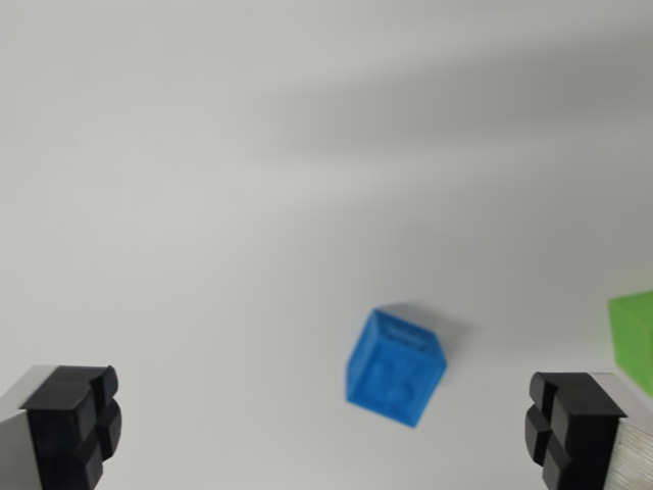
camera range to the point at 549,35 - 34.7 centimetres
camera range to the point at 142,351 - 41.5 centimetres
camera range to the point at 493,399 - 41.2 centimetres
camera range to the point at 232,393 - 42.1 centimetres
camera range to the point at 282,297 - 39.9 centimetres
